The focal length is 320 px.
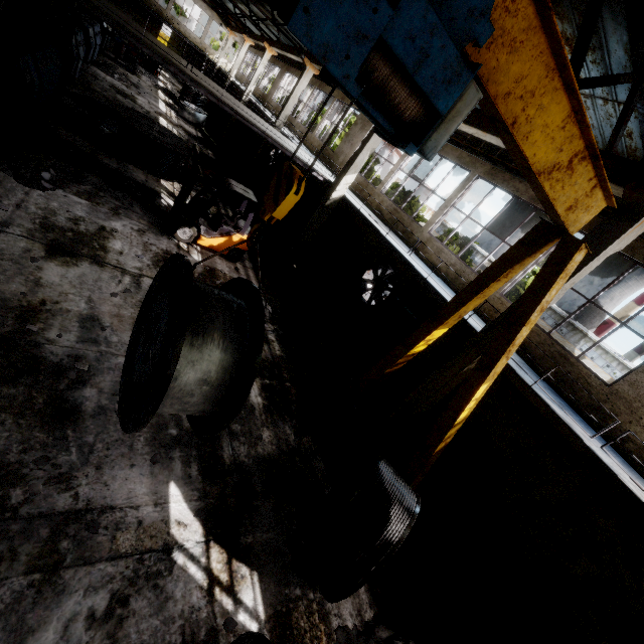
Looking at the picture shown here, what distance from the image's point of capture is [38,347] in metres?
5.28

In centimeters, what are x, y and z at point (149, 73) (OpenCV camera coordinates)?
(-1593, -2289, 2972)

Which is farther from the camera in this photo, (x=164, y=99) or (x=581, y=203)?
(x=164, y=99)

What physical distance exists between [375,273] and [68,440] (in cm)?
1228

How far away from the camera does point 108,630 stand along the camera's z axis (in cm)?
351

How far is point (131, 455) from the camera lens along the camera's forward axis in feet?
16.2

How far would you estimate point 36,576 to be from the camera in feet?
11.4

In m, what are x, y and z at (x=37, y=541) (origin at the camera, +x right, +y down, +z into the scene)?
(-3.24, 2.51, 3.67)

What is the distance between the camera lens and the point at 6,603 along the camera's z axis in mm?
3232

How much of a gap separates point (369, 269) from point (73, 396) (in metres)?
12.1

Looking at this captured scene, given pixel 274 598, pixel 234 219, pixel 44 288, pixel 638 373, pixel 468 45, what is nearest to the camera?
pixel 468 45

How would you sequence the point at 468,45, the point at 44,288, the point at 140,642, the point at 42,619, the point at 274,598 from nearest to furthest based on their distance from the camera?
the point at 468,45, the point at 42,619, the point at 140,642, the point at 274,598, the point at 44,288

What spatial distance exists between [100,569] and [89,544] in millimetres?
313

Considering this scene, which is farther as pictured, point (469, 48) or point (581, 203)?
point (581, 203)

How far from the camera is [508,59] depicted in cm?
302

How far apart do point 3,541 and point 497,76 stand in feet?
23.1

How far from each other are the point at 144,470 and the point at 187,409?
2.20m

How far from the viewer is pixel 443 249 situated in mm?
12172

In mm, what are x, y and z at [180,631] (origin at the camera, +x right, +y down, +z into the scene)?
(-1692, 3703, 3854)

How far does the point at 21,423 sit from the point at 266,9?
3164 cm

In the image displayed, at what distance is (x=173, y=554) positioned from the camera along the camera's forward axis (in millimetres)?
4355

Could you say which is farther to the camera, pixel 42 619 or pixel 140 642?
pixel 140 642

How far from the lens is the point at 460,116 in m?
2.91
